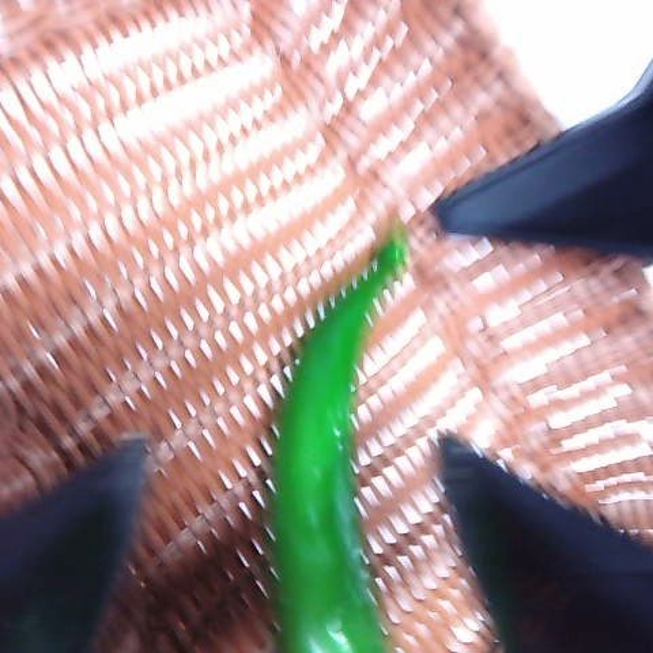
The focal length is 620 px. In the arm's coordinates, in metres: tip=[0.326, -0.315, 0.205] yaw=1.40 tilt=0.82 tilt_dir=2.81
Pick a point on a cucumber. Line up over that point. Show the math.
Cucumber: at (325, 517)
Where the gripper would land: (275, 479)
Gap right in the image ~ 0.012 m
Gap up in the image ~ -0.010 m
Image right, in the arm's axes = (cos(yaw), sin(yaw)) = (cos(1.40), sin(1.40)) = (0.170, 0.985)
Image up, in the arm's axes = (-sin(yaw), cos(yaw)) = (-0.985, 0.170)
Move = gap right * image right + gap up * image up = 0.012 * (0.170, 0.985) + (-0.010) * (-0.985, 0.170) = (0.012, 0.010) m
New position = tip + move = (0.326, -0.315) + (0.012, 0.010) = (0.338, -0.305) m
Length of the move = sqrt(0.012**2 + 0.010**2) = 0.016 m
Already lined up (within 0.02 m)? 0.016 < 0.02, so yes
